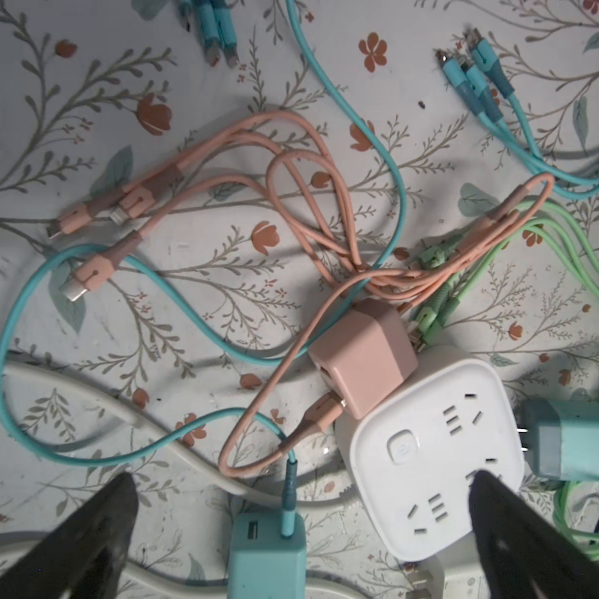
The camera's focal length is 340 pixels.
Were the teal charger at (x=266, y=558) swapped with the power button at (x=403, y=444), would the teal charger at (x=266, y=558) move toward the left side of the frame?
no
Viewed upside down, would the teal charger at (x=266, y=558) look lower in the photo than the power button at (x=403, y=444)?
no
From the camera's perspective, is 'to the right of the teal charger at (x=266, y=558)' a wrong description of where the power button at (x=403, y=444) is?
no
